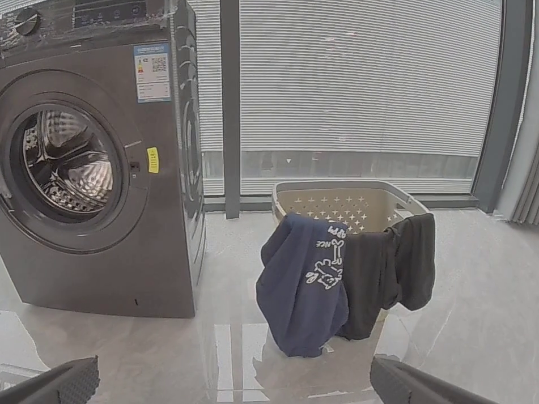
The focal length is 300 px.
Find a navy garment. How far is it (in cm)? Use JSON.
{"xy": [300, 287], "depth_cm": 61.1}
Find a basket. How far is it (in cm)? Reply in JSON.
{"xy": [368, 205], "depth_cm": 85.9}
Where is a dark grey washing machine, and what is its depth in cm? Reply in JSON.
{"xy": [69, 154], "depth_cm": 90.3}
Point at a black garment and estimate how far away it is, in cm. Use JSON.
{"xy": [371, 287], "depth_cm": 64.1}
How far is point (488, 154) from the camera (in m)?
1.330
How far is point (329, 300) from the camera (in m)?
0.614
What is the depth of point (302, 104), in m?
1.306
